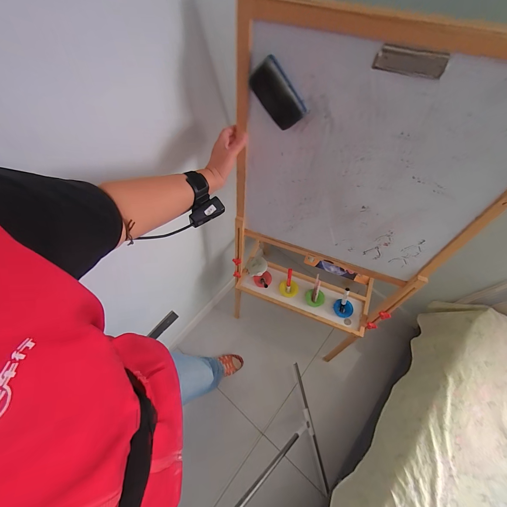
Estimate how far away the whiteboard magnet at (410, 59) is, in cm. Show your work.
Endpoints: (375, 56), (446, 67)
Physical size: about 10.5 cm
Apparent size = sqrt((446 - 375)^2 + (67 - 56)^2) = 72 px
Focal length: about 250 px
Depth = focal length * physical size / apparent size = 250 * 10.5 / 72 = 36.5 cm
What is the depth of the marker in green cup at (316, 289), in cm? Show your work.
Endpoints: (319, 274), (313, 301)
Physical size: about 10.4 cm
Apparent size = sqrt((319 - 313)^2 + (301 - 274)^2) = 28 px
Depth = focal length * physical size / apparent size = 250 * 10.4 / 28 = 92.9 cm
